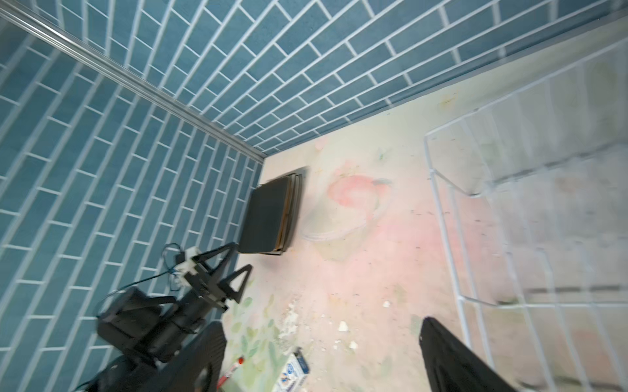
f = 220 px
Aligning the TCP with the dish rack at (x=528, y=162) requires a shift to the right.
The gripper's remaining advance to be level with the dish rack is 0.24 m.
